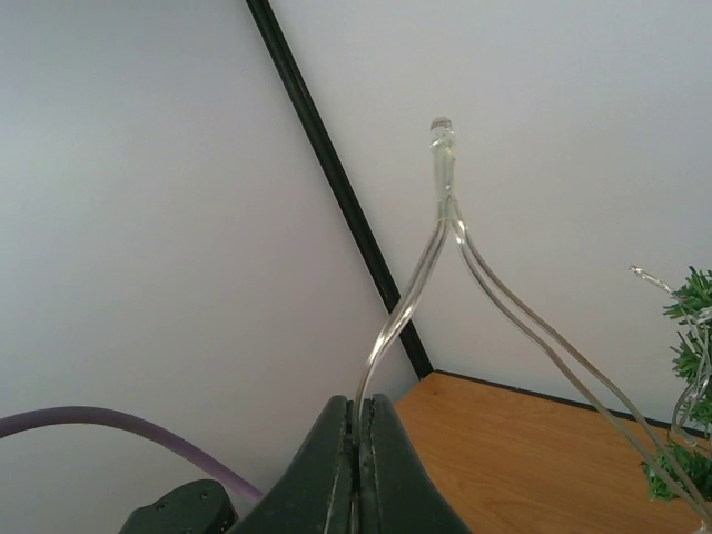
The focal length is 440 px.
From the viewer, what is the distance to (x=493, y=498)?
557 millimetres

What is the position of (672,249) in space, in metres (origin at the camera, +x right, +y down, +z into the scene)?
(0.343, -0.016, 0.466)

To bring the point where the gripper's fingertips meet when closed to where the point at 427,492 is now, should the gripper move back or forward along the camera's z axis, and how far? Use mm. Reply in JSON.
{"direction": "back", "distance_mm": 39}

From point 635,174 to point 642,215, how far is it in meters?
0.048

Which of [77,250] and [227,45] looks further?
[227,45]

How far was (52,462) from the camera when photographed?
2.031 feet

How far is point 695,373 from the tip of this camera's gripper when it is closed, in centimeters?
20.4

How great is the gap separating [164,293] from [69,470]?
28.6 centimetres

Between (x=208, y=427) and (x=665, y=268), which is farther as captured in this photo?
(x=208, y=427)

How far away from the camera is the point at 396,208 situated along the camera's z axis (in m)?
0.799

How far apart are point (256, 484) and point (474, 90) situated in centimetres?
73.3

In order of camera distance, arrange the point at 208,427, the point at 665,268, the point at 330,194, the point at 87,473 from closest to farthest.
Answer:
the point at 665,268
the point at 87,473
the point at 208,427
the point at 330,194

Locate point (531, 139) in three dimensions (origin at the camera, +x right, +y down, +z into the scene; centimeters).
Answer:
(21.5, -15.4, 53.1)

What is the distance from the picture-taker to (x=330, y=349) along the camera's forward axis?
870 millimetres

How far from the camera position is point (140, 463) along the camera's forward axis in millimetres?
677

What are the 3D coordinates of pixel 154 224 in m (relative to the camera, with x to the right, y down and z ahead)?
(-0.329, -0.066, 0.708)

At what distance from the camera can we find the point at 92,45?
2.148 feet

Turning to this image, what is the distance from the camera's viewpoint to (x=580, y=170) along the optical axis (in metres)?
0.504

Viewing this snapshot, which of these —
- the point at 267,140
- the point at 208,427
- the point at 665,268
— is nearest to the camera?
the point at 665,268

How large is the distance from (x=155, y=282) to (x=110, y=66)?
343 mm

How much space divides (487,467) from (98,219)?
684mm

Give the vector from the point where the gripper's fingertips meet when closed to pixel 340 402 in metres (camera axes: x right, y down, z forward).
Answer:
(-0.004, -0.005, -0.008)

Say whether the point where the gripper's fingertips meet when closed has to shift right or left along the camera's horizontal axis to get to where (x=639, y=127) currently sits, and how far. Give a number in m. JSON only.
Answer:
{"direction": "right", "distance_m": 0.285}

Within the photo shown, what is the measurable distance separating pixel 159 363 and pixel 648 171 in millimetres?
720

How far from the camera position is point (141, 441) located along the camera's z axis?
68.0cm

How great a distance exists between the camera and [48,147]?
0.624 metres
